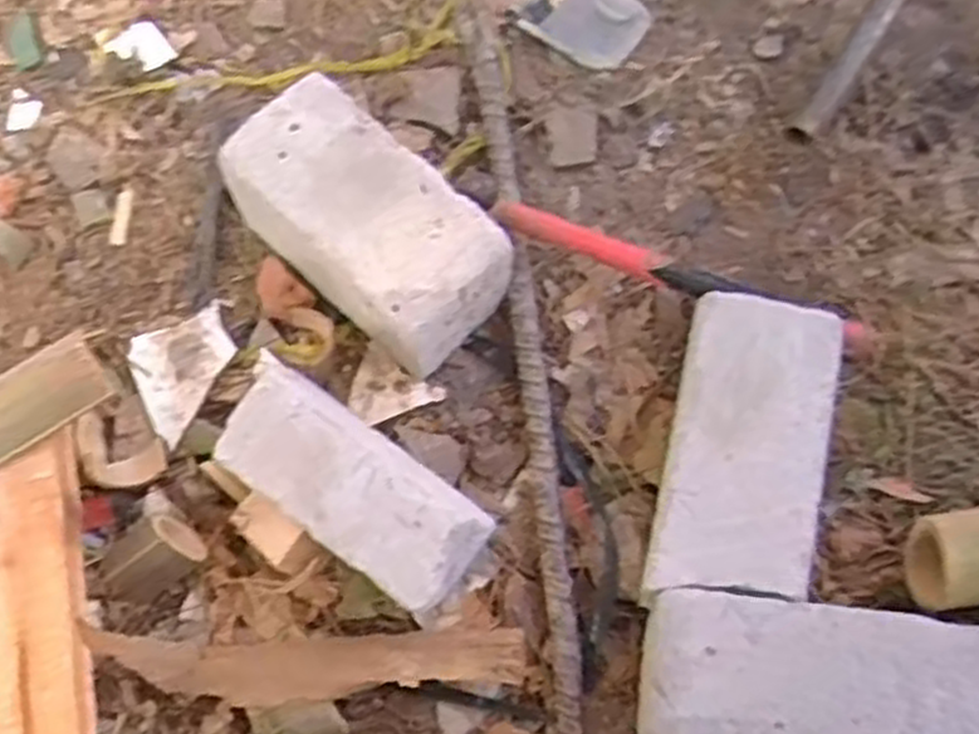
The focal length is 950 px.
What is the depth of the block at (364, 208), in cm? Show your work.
Endpoints: (251, 116), (483, 323)
Physical size ≈ 22.7 cm
Size in the image = √((483 - 251)² + (323 - 116)²) = 311 px
Distance from the camera = focal length × physical size / size in the image = 950 × 22.7 / 311 = 69.3 cm
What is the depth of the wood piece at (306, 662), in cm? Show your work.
Endpoints: (93, 653), (527, 651)
Physical size ≈ 29.4 cm
Size in the image = √((527 - 93)² + (653 - 651)²) = 434 px
Distance from the camera = focal length × physical size / size in the image = 950 × 29.4 / 434 = 64.4 cm
